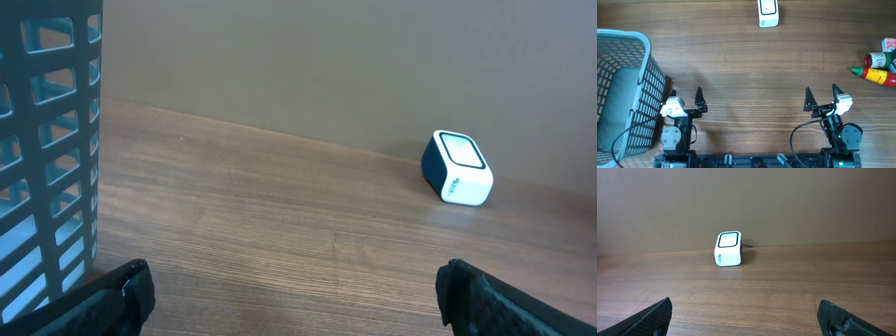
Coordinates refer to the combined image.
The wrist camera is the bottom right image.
How far laterally do the gripper fingers have to travel to be aligned with the scanner at pixel (728, 249)? Roughly is fine. Spell it out.
Answer: Six centimetres to the left
What is the forward (approach-axis) distance from the jaw tips to the scanner at pixel (728, 249)? Roughly is fine. Spell it out.
Answer: Thirty-nine centimetres
